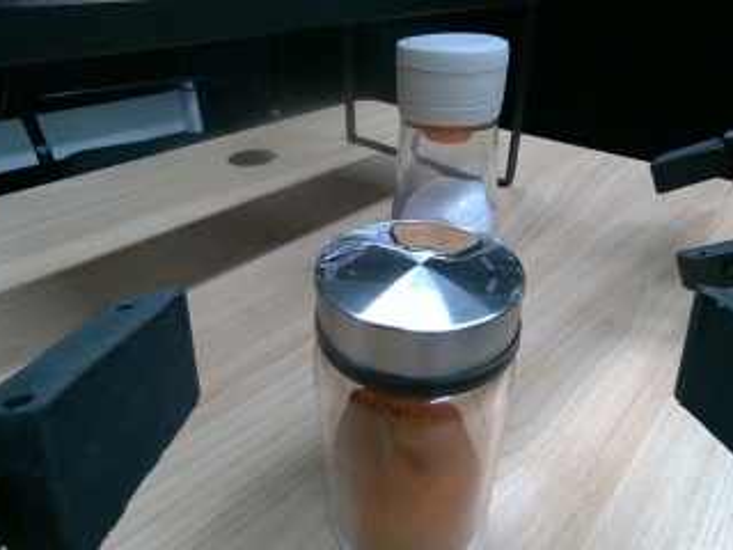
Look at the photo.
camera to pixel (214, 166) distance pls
40.0 cm
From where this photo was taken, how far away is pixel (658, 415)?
16.7 cm
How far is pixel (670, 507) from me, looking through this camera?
13.9 cm
